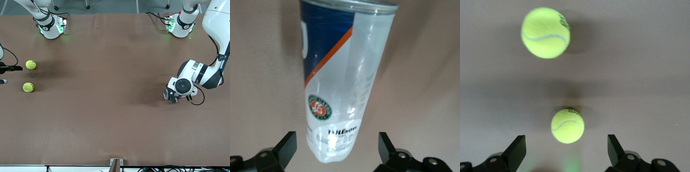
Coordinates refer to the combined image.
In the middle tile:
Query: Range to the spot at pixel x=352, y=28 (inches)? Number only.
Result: 3.7
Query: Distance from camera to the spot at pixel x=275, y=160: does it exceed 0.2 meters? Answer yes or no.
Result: no
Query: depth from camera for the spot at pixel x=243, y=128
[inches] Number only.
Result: 9.3
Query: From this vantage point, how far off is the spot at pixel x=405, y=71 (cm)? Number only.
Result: 20.3
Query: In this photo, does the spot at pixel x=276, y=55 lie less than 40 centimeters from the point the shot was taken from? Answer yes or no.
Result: yes
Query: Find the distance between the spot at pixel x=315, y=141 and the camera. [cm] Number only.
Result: 16.8
